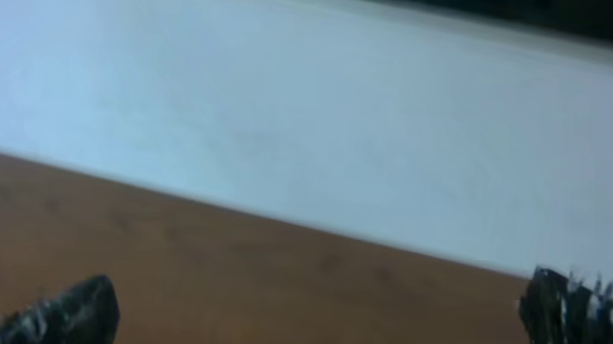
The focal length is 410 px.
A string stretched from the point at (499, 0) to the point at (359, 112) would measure 259 millimetres.
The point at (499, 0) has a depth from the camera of 584 millimetres.
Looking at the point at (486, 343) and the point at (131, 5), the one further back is the point at (131, 5).
